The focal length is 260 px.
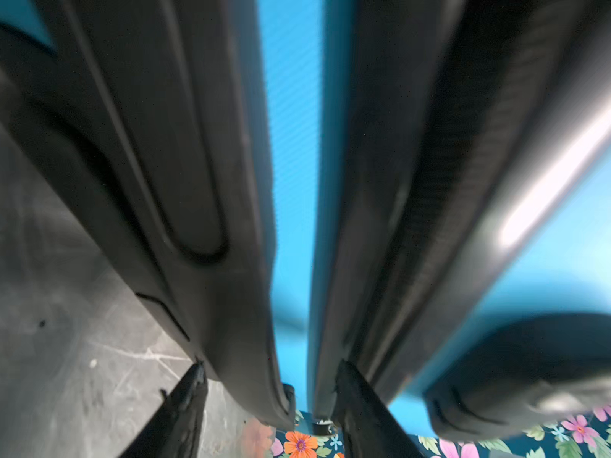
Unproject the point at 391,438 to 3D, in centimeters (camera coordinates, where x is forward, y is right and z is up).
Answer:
(6.2, 2.0, -4.6)

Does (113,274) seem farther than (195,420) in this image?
Yes

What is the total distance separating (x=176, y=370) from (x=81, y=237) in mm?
112

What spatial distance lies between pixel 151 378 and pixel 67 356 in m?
0.061

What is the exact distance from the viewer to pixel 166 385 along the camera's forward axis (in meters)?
0.150

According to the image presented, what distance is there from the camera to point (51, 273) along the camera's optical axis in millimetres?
78

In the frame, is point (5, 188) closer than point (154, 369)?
Yes

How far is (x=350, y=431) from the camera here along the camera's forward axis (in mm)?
83

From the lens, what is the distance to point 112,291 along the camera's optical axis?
0.106 meters

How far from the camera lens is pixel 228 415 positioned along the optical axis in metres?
0.270

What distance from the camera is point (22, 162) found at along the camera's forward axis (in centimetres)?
6.9

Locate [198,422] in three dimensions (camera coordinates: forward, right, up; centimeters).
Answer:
(7.9, -3.5, -5.9)

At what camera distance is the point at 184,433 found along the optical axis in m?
0.067

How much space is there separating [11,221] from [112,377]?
0.077m

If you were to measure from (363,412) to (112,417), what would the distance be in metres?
0.115

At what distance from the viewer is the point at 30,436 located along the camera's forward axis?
0.237ft

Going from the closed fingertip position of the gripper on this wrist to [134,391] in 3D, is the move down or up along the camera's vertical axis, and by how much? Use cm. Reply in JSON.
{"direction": "down", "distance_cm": 2.7}

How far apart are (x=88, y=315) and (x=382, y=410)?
4.37 inches

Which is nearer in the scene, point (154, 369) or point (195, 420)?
point (195, 420)

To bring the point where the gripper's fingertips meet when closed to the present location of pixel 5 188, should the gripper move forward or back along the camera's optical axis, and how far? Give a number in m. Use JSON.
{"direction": "back", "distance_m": 0.028}

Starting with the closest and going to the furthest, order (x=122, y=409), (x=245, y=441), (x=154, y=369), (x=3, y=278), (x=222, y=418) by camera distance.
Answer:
(x=3, y=278) < (x=122, y=409) < (x=154, y=369) < (x=222, y=418) < (x=245, y=441)

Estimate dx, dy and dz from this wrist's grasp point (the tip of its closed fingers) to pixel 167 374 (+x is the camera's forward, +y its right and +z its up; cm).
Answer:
(5.8, -7.5, -3.4)

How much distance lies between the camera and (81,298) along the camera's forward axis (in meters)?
0.090

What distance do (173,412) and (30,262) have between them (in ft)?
0.211

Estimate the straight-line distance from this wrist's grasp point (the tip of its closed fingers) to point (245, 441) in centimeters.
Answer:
35.1

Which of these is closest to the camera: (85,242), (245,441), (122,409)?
(85,242)

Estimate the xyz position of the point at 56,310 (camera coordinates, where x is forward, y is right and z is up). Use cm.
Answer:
(8.0, -8.8, -2.7)
